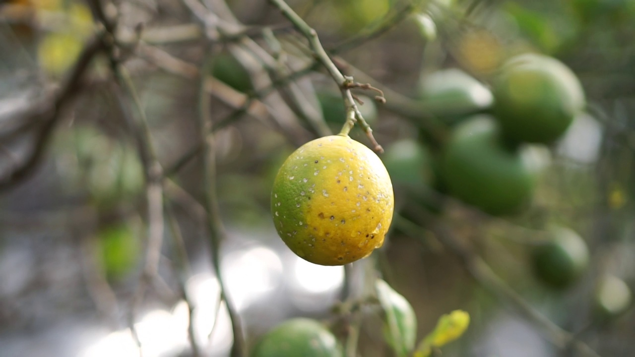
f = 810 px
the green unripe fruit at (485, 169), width The green unripe fruit at (485, 169) has a width of 2 inches.
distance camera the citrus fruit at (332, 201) The citrus fruit at (332, 201) has a depth from the camera of 14 inches.
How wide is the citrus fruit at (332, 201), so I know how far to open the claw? Width-wise, the citrus fruit at (332, 201) comes in at 2 inches.
